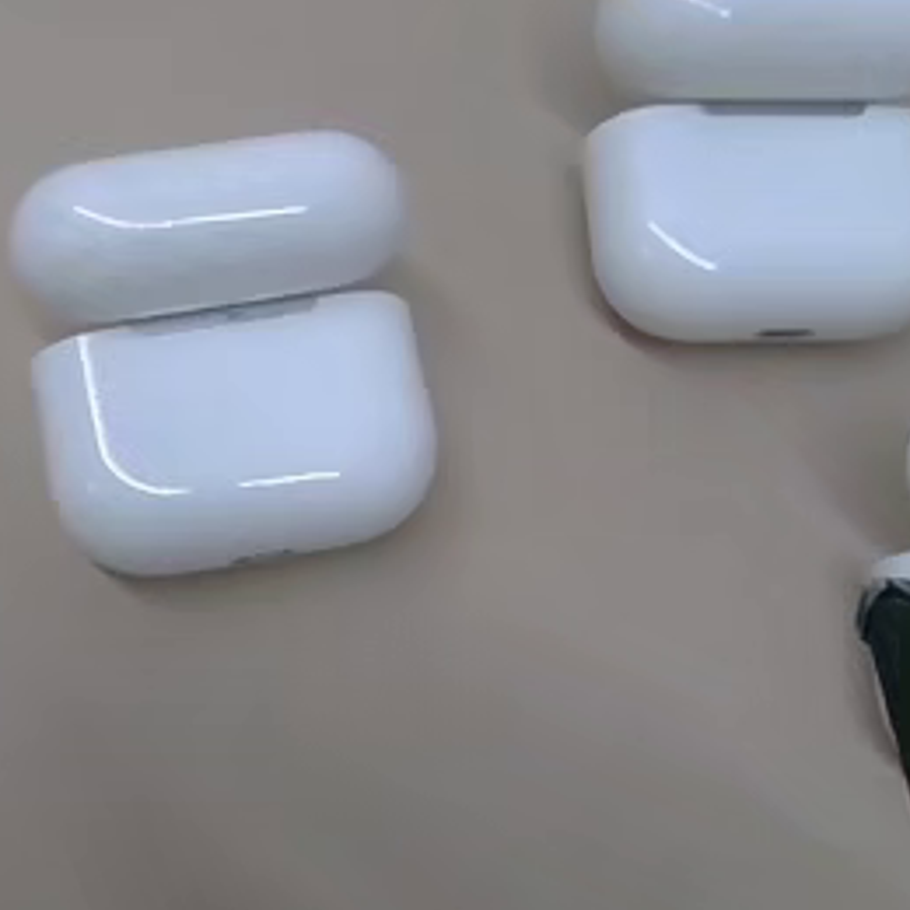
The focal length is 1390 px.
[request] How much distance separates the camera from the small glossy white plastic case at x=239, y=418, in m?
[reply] Seen from the camera, the small glossy white plastic case at x=239, y=418 lies at a depth of 0.165m.
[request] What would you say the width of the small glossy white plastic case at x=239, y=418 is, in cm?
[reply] To grasp the small glossy white plastic case at x=239, y=418, the gripper must open about 4.7cm.
